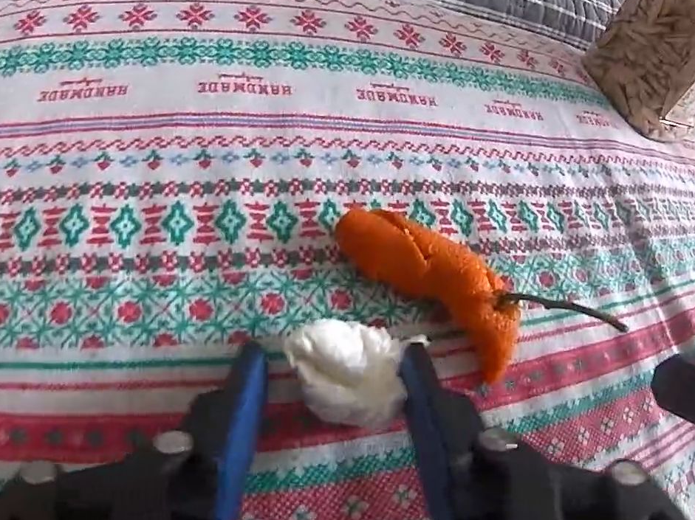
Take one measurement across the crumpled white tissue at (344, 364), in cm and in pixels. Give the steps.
Actual size ≈ 2.8 cm
Edges: (338, 424), (350, 321)
Apparent size = √((350 - 338)² + (424 - 321)²) = 104 px
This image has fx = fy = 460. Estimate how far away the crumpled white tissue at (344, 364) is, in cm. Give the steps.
Distance from the camera = focal length · actual size / apparent size = 460 · 2.8 / 104 = 12.4 cm
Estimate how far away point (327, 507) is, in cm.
10.8
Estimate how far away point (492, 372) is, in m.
0.14
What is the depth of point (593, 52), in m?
0.28
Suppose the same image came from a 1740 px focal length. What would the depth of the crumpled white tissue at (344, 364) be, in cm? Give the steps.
Distance from the camera = focal length · actual size / apparent size = 1740 · 2.8 / 104 = 46.8 cm
